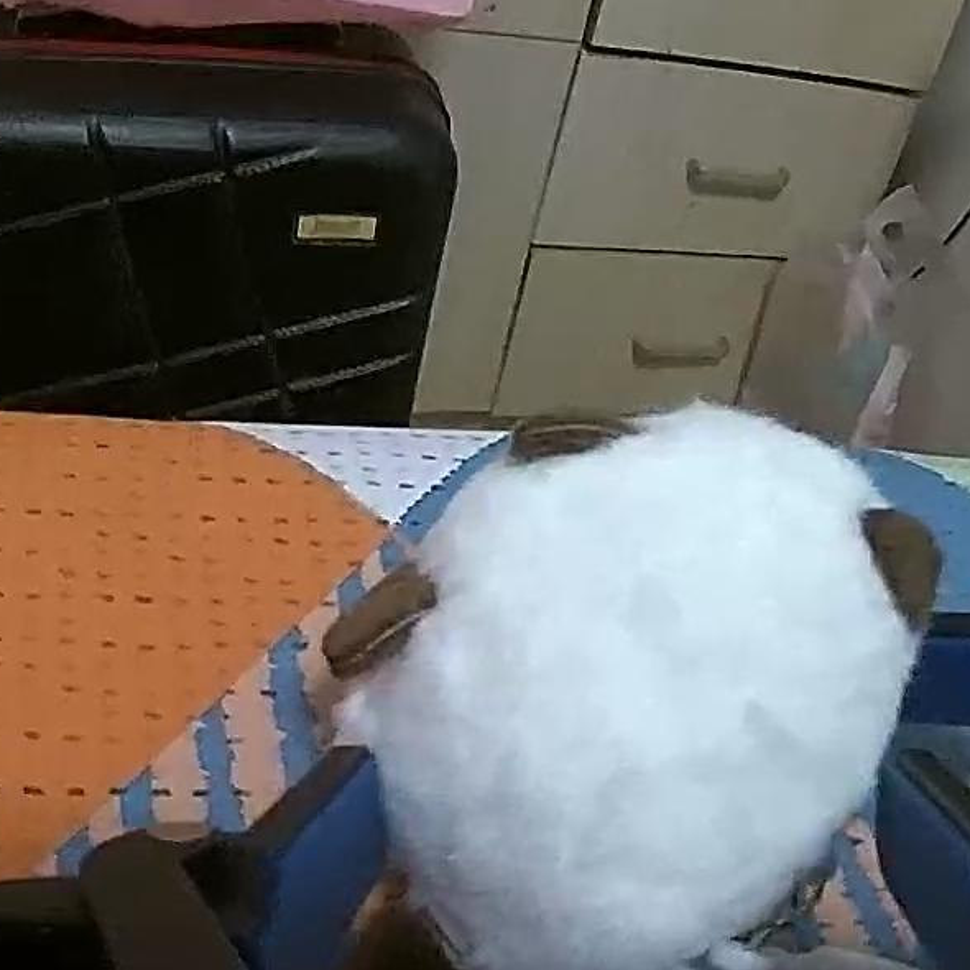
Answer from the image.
The horizontal direction the round white plush toy must move in the image to reach the black suitcase seen at (161, 230) is left.
toward the black suitcase seen at (161, 230), the camera-relative depth direction for the round white plush toy: farther
In this shot, the vertical image direction of the black suitcase seen at (161, 230) with respect to the round white plush toy is up.
